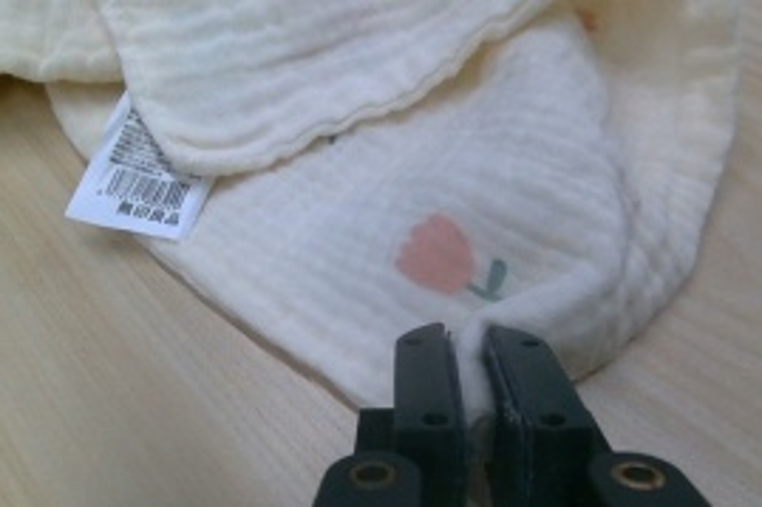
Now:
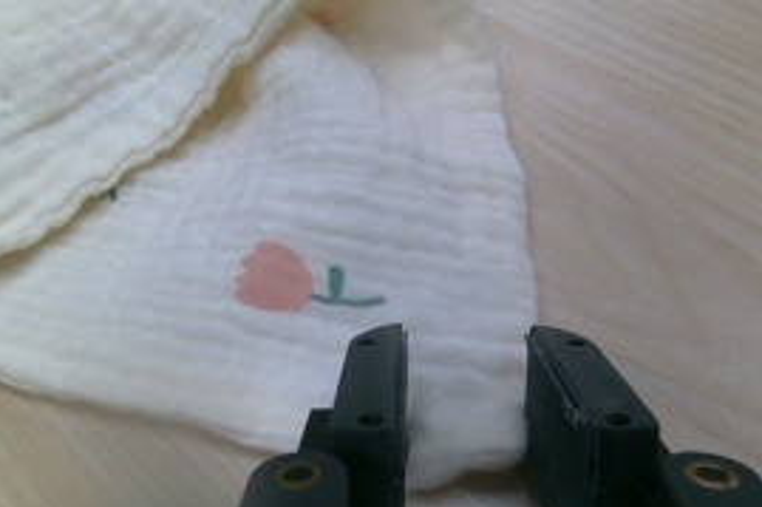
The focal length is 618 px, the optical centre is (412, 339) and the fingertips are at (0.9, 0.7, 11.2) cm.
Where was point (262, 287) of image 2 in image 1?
[422, 261]
